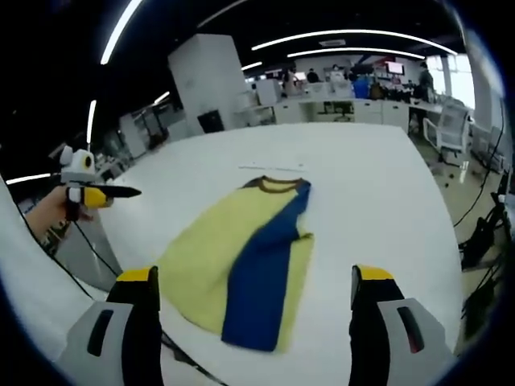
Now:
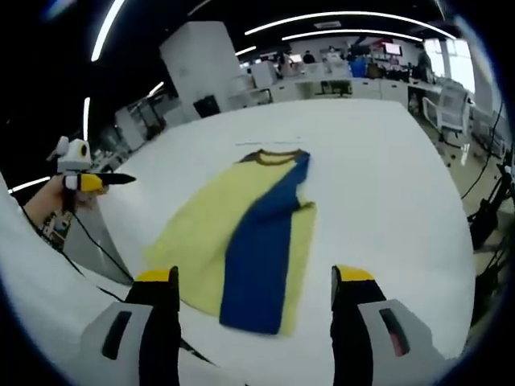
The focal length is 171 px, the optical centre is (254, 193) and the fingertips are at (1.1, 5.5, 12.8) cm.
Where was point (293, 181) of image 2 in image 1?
[294, 211]
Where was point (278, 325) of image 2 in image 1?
[275, 342]
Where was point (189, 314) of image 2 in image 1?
[192, 331]
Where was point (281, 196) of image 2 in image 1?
[282, 225]
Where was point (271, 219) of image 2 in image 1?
[272, 248]
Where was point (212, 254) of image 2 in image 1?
[215, 277]
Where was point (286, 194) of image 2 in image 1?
[286, 223]
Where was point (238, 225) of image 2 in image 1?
[241, 251]
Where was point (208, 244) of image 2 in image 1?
[212, 267]
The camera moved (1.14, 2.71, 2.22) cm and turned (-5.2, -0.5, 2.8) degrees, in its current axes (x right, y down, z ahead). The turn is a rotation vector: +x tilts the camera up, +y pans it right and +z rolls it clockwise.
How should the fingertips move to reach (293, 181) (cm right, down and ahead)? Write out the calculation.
In image 1: (294, 211)
Lens distortion: too large to triangulate
Depth ≈ 34.4 cm
Right of the camera ≈ 7.9 cm
Down from the camera ≈ -2.6 cm
Offset = (right, down, depth) − fingertips = (7.9, -2.6, 34.4) − (1.1, 5.5, 12.8) = (6.8, -8.1, 21.6) cm
Between the fingers? no
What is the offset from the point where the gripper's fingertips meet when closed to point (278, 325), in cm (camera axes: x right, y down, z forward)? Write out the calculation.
In image 1: (275, 342)
Lens distortion: too large to triangulate
Depth ≈ 16.8 cm
Right of the camera ≈ 3.0 cm
Down from the camera ≈ 16.7 cm
Offset = (right, down, depth) − fingertips = (3.0, 16.7, 16.8) − (1.1, 5.5, 12.8) = (1.9, 11.2, 4.0) cm
Between the fingers? no
